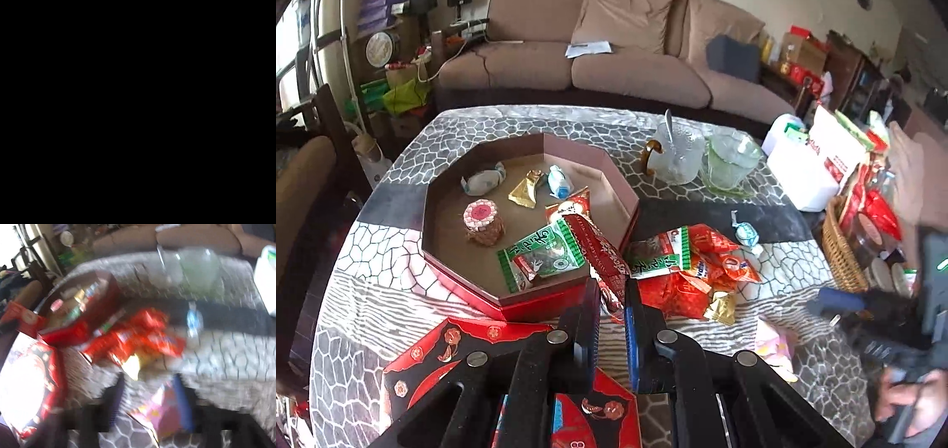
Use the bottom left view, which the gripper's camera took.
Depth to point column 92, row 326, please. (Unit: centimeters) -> 30.8 cm
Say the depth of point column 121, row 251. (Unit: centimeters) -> 101.4 cm
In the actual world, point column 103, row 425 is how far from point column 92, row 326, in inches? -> 10.6 in
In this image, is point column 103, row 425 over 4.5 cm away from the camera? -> Yes
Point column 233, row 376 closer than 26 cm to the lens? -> Yes
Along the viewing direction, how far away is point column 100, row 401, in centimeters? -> 7.8 cm
